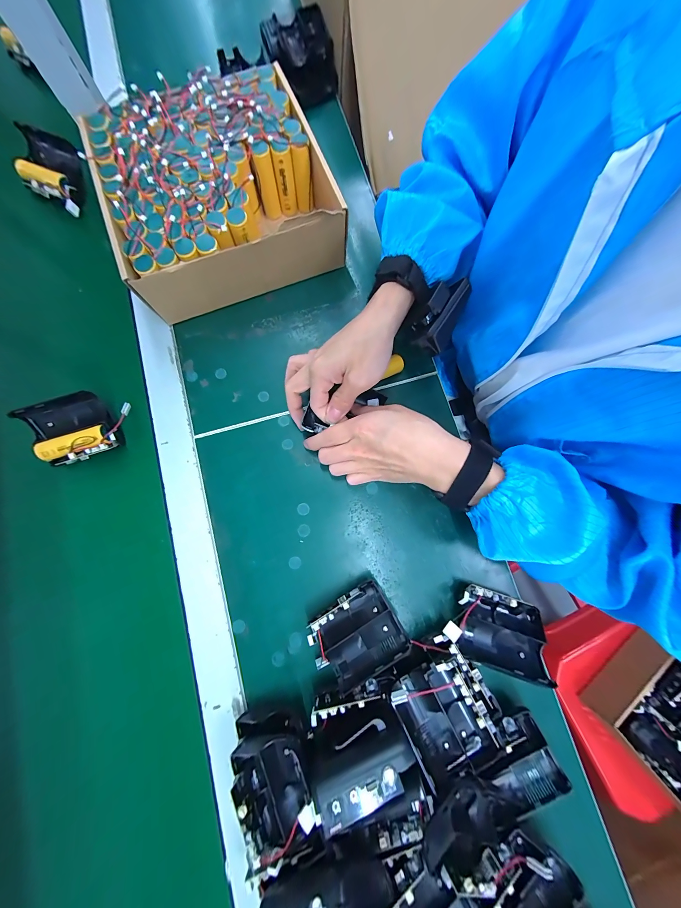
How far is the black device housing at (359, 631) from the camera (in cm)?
28.1
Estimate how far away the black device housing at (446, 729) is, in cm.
24.7
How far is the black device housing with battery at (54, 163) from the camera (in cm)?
37.3
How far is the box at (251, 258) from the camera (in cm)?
34.4
